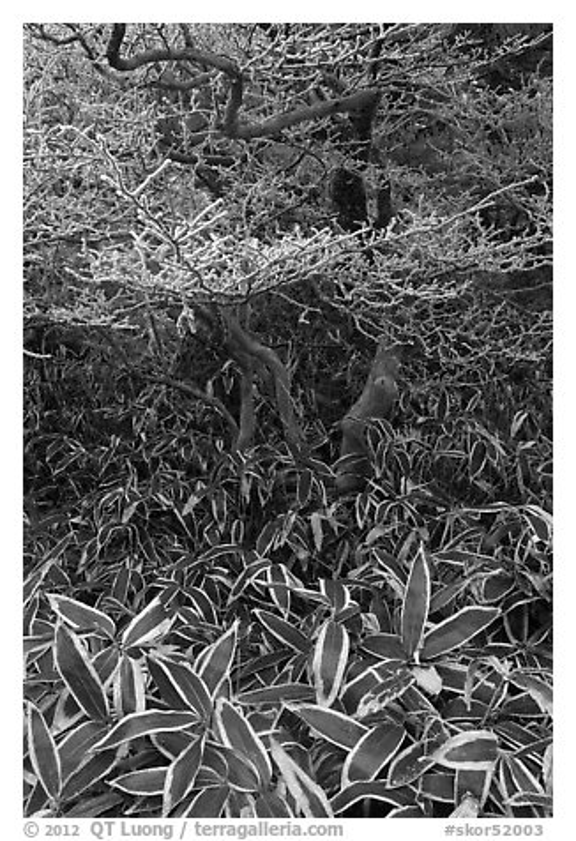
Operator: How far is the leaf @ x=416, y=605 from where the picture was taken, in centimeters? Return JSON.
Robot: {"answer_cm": 213.5}
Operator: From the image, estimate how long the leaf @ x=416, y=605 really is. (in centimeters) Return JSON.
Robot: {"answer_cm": 18.0}
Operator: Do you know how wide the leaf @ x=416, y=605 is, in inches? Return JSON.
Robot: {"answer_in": 1.7}
